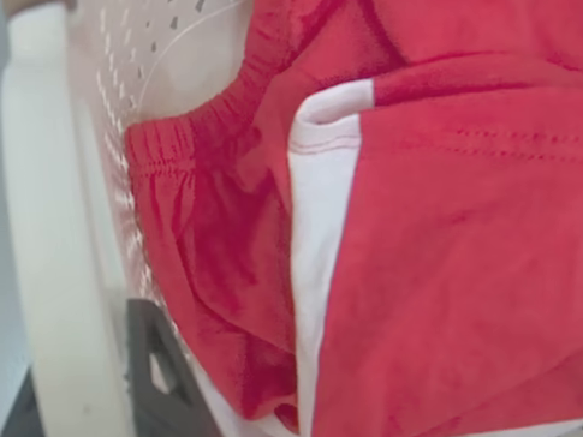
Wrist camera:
Relative to the camera, the spot at pixel (271, 400) sits at a depth of 19.1 cm.
The spot at pixel (277, 418) appears at a camera distance of 19.4 cm.
The distance from the camera to the spot at pixel (366, 196) comes out to 17.2 cm.
From the viewpoint of this photo, the spot at pixel (227, 333) is 19.0 cm away.
